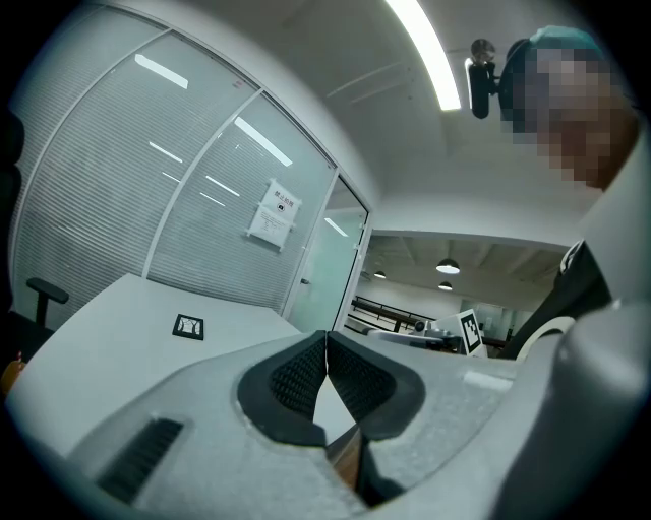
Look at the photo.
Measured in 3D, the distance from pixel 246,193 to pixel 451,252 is 583 cm.
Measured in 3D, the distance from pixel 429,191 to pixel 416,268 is 425 cm.
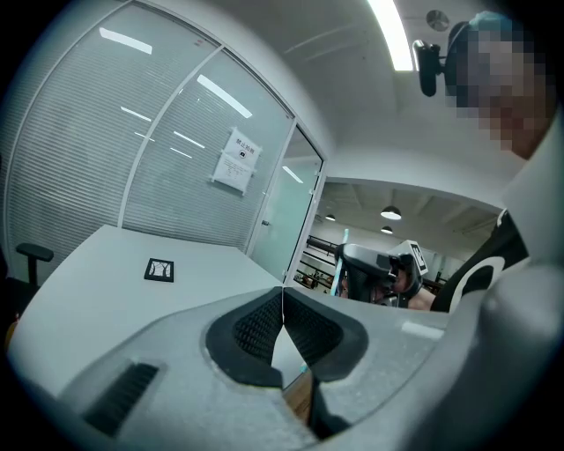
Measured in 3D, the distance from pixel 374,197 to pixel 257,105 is 523 cm.
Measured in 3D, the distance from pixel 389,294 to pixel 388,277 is 4 cm.
